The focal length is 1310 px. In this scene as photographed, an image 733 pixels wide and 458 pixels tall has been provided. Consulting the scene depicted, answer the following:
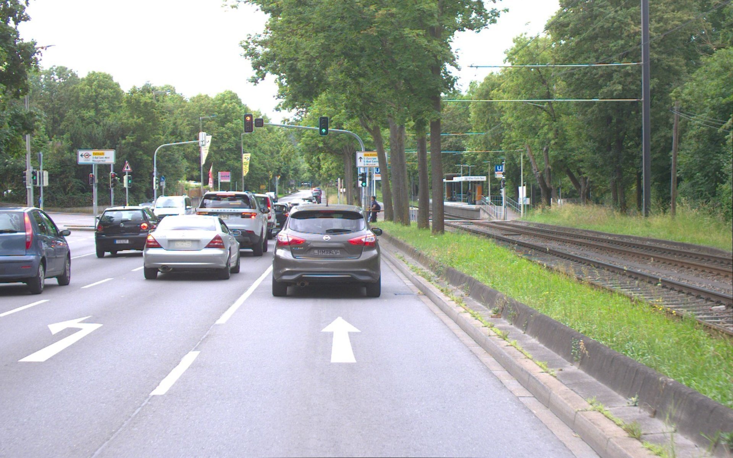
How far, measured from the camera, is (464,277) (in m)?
22.0

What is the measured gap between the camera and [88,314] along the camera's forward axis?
1817 centimetres

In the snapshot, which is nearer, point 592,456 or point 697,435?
point 697,435

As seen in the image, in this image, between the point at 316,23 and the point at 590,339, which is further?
the point at 316,23

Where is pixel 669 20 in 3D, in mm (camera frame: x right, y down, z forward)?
(14868, -9868, 63775)

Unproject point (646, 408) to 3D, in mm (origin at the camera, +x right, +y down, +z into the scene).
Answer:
(1894, 1226, 8782)

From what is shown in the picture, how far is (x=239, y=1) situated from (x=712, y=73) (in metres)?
26.7

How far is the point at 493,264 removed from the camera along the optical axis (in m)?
23.1

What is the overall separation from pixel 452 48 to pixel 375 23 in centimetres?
251

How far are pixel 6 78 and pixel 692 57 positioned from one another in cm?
3742

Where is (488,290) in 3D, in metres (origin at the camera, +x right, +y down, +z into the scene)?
(1.79, 0.94, 18.80)

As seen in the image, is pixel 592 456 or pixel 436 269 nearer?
pixel 592 456

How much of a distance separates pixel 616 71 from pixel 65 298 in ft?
151

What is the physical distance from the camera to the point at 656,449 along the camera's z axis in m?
7.65

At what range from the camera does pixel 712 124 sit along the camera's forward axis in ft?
175

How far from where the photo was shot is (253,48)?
149 feet

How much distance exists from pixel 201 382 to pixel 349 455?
3554 mm

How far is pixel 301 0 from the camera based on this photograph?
3898cm

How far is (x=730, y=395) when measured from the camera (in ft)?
27.2

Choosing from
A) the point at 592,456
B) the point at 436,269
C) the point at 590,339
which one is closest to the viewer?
the point at 592,456

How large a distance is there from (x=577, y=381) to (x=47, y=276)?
1298cm

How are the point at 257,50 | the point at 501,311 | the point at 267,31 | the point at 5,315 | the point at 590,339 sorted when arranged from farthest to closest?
1. the point at 257,50
2. the point at 267,31
3. the point at 5,315
4. the point at 501,311
5. the point at 590,339

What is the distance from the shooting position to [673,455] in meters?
7.20
